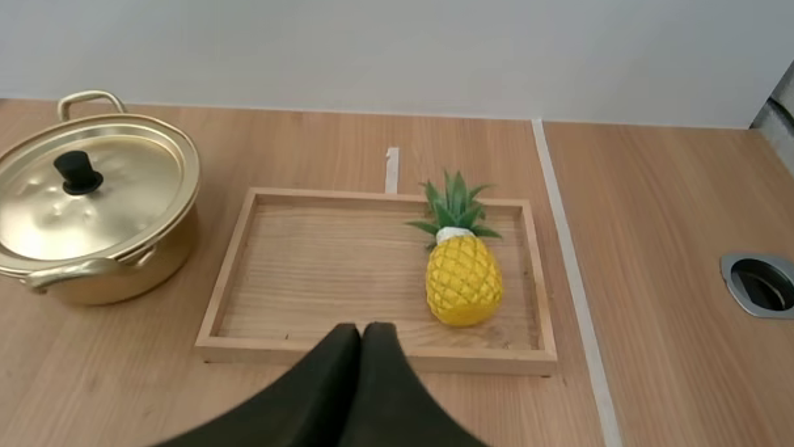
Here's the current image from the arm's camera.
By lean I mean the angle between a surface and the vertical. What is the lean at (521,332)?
90°
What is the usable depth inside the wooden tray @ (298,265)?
1.6 centimeters
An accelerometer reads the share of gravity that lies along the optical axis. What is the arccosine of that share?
40°
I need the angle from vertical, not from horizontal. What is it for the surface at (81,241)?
81°
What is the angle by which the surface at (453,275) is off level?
25°
